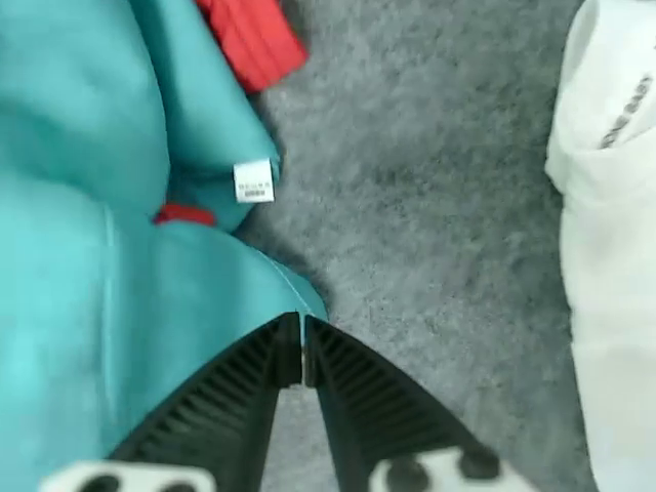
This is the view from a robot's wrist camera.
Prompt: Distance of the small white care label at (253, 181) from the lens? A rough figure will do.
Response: The depth is 17 cm.

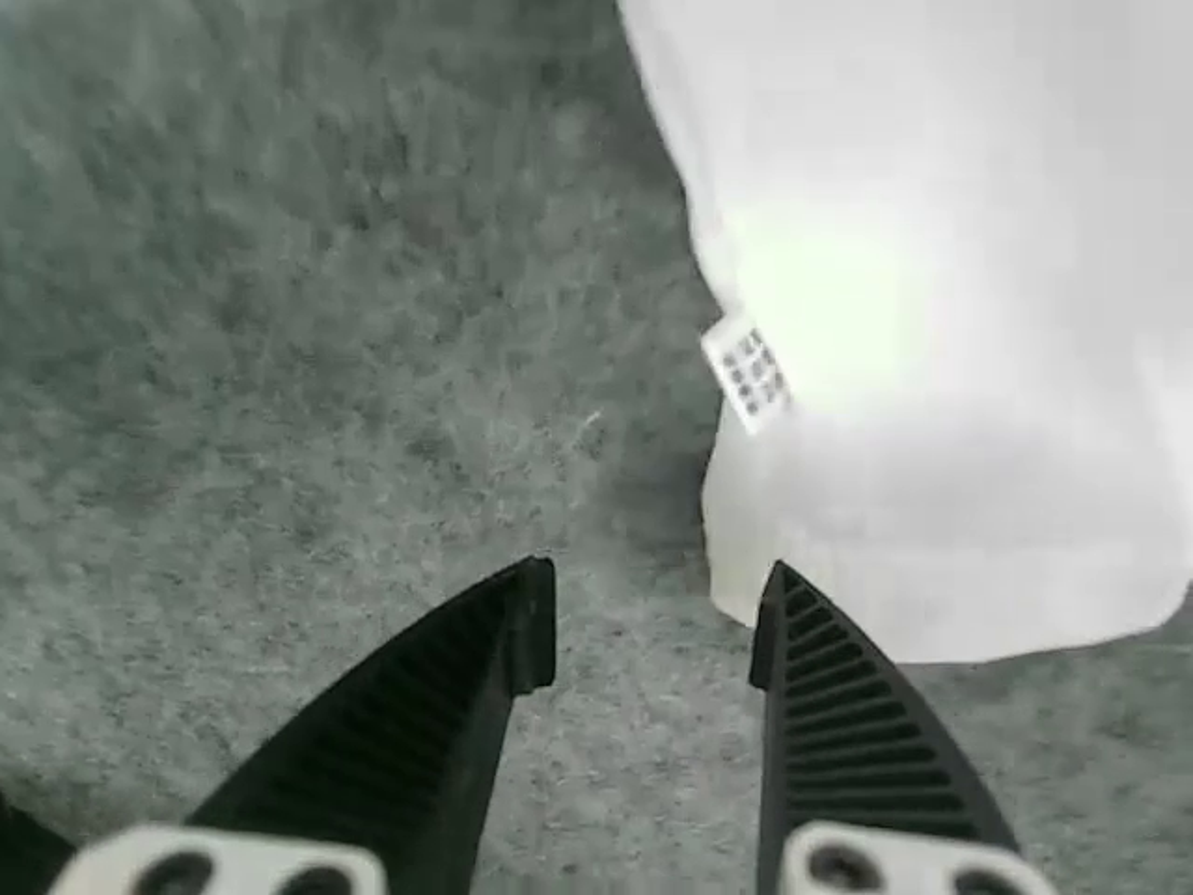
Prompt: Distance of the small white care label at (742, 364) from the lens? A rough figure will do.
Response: The depth is 13 cm.

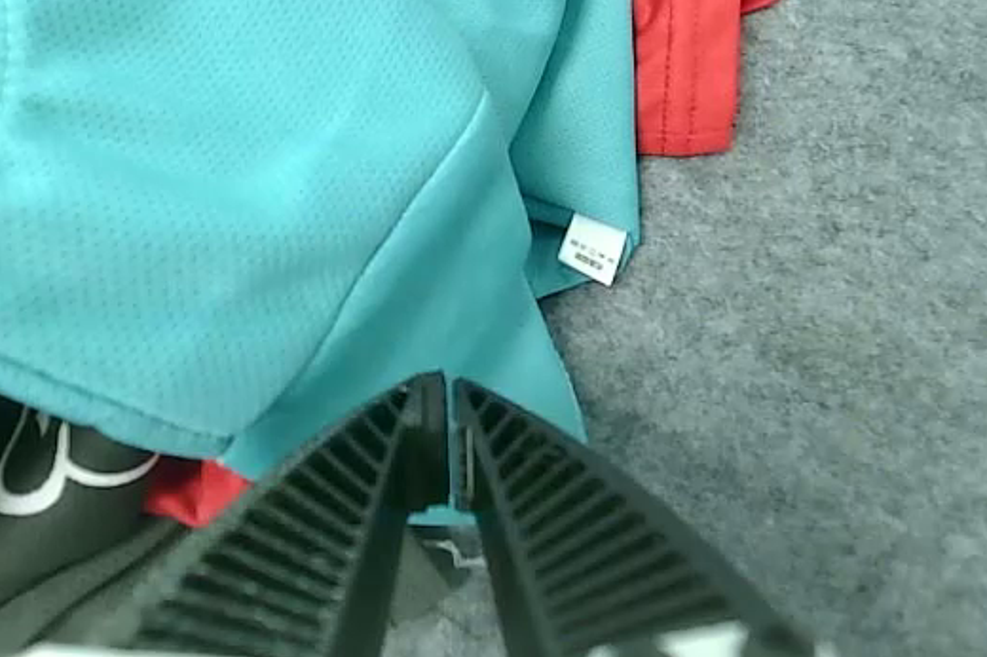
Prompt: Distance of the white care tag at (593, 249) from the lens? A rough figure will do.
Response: The depth is 19 cm.

